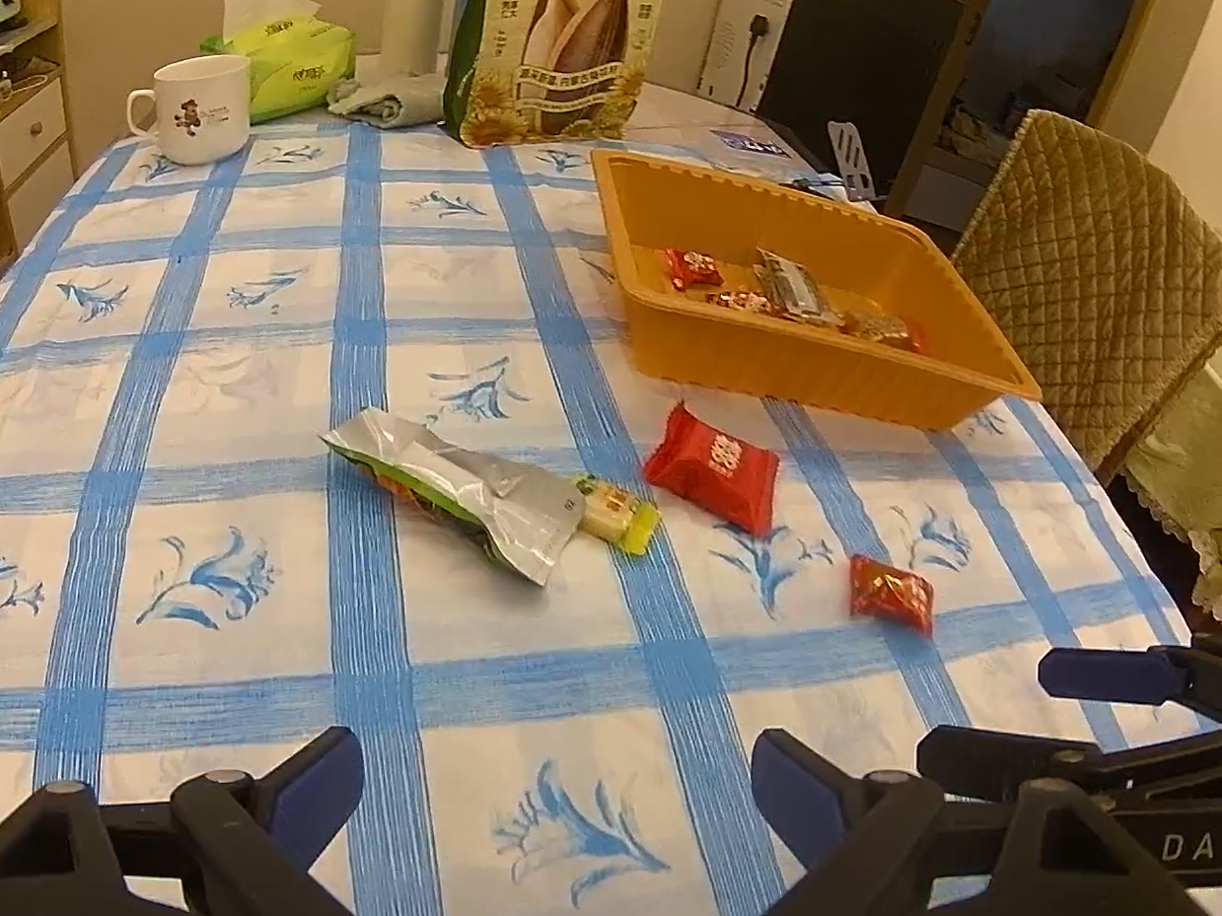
The sunflower-seed bag at (557, 23) is the target; the vertical direction the orange tray at (662, 205) needs to travel in the image is up.
In this shot, the vertical image direction of the red snack packet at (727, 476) with respect to the sunflower-seed bag at (557, 23) is down.
Pushing the red snack packet to the orange tray at (662, 205) moves it, in depth from the camera, farther
the sunflower-seed bag at (557, 23) is the destination; in depth from the camera, the red snack packet goes farther
